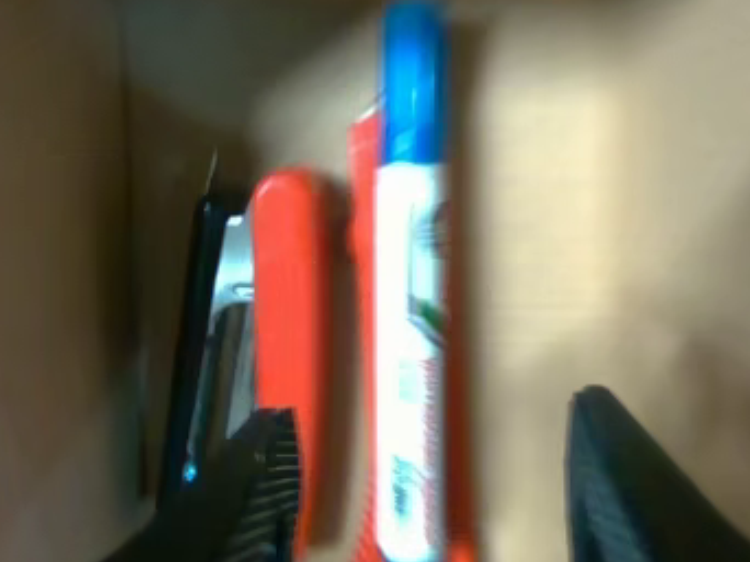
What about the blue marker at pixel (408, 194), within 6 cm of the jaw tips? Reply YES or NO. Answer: NO
